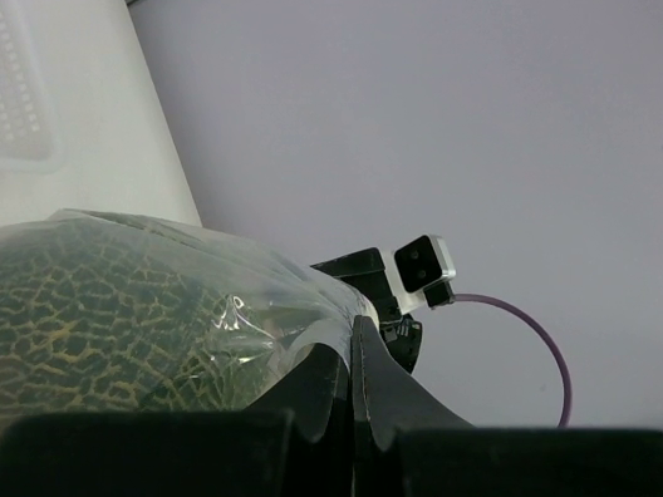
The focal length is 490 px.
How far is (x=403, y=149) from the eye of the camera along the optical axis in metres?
0.798

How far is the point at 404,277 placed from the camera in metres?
0.422

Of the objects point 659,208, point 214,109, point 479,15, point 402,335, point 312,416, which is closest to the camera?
point 312,416

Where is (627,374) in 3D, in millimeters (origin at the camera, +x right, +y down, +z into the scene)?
(457, 195, 731)

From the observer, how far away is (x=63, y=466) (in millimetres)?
32

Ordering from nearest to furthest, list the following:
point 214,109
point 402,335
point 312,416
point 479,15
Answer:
1. point 312,416
2. point 402,335
3. point 479,15
4. point 214,109

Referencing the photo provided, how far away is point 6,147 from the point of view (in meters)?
0.481

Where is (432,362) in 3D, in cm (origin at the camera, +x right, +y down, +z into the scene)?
(17.1, 19.2, 81.8)

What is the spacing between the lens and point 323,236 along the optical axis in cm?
84.7

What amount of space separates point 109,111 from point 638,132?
77.5 centimetres

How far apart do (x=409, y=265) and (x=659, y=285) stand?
0.513m

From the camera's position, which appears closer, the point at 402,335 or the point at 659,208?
the point at 402,335

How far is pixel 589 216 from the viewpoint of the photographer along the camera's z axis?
72.9 cm

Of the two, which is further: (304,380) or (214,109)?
(214,109)

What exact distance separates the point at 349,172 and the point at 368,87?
14.1cm

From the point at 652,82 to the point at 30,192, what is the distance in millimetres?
828

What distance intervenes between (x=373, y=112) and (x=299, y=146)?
0.452 ft

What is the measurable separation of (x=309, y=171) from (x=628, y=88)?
50.1 cm

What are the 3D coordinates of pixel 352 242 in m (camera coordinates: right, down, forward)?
(0.035, -0.009, 0.834)

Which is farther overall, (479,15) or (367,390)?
(479,15)

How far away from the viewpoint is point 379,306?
389 millimetres

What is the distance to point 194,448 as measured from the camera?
33mm

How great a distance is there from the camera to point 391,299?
39.4cm
